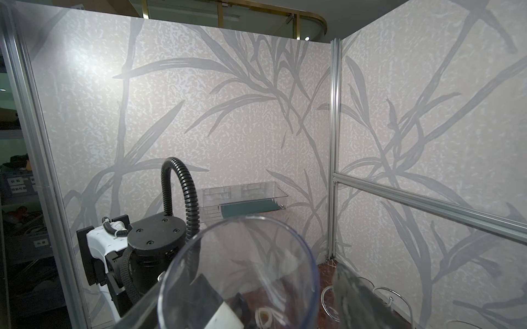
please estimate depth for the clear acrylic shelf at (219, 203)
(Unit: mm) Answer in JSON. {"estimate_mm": 734}
